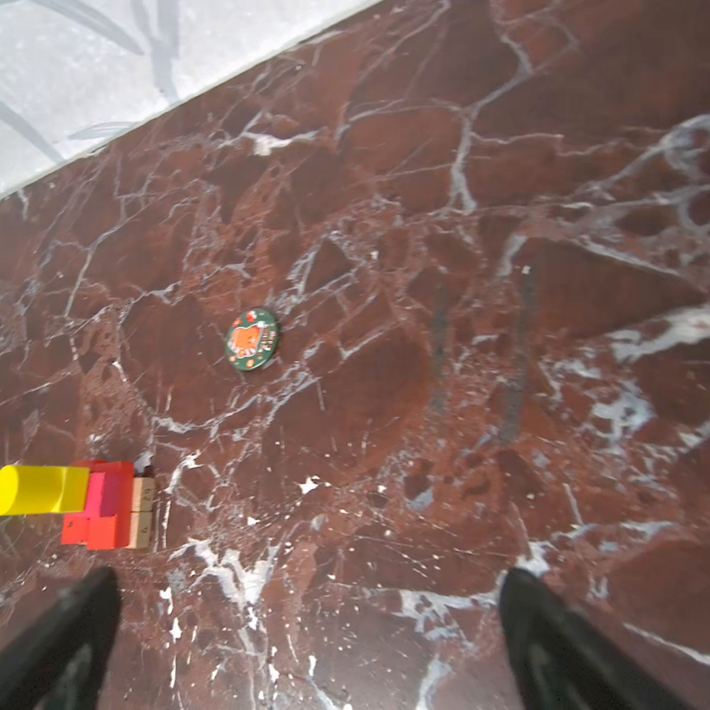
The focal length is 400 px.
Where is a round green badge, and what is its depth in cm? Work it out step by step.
Pixel: (254, 333)
Opposite edges: (252, 309), (252, 370)
Apparent size = 370 - 309 = 61 px
True size ≈ 4.8 cm
Depth = focal length · true size / apparent size = 400 · 4.8 / 61 = 31.5 cm
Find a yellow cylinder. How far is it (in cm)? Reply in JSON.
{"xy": [29, 489], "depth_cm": 26.8}
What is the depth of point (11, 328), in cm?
48.4
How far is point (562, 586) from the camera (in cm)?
20.9
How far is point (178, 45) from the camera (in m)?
0.433
